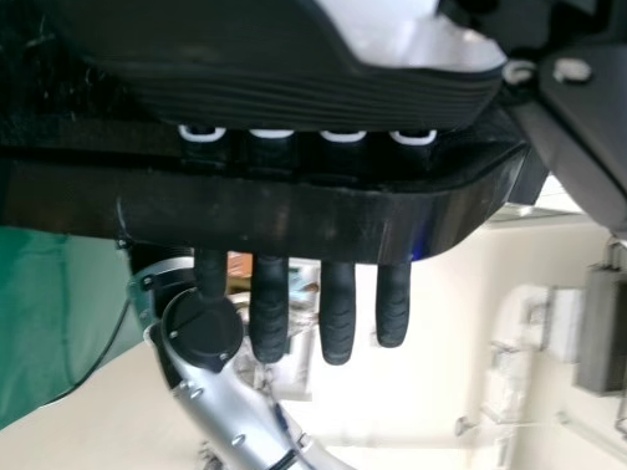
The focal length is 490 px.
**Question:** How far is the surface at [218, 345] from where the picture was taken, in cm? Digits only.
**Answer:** 36.9

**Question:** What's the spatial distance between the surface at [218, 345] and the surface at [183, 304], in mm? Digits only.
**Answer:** 41

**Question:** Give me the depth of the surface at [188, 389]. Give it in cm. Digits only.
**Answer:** 36.6

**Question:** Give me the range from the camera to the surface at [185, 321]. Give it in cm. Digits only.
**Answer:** 36.4

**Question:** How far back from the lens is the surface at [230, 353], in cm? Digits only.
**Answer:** 37.6

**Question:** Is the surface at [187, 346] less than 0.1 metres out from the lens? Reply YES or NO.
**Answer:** NO

